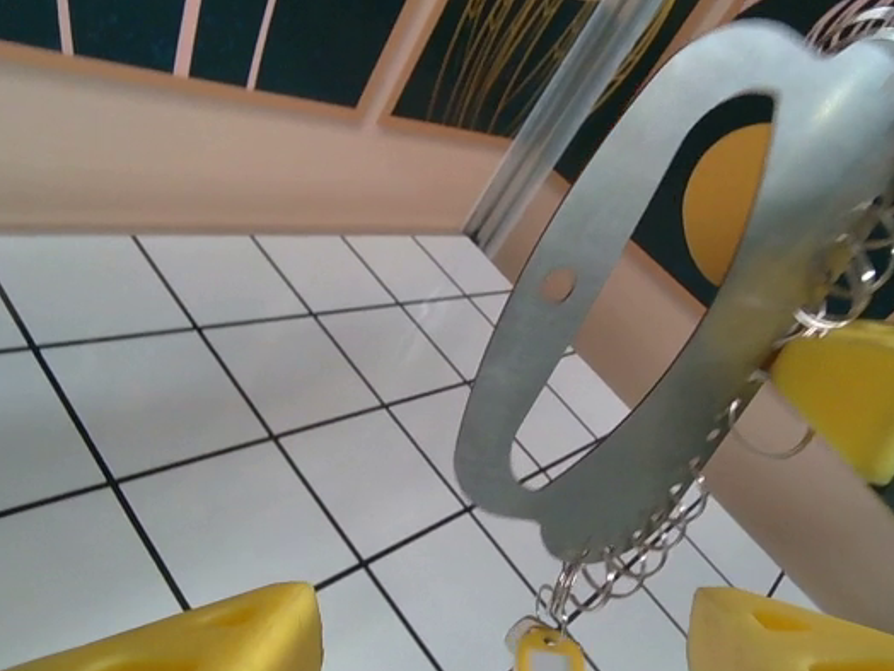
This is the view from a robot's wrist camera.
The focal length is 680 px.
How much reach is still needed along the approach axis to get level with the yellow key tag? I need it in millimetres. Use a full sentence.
In the gripper's forward direction, the gap from the tips to the yellow key tag measures 222 mm.
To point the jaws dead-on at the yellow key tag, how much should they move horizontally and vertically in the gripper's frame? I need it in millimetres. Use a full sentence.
Before approaching the yellow key tag, the arm must first move 31 mm right and 271 mm down.
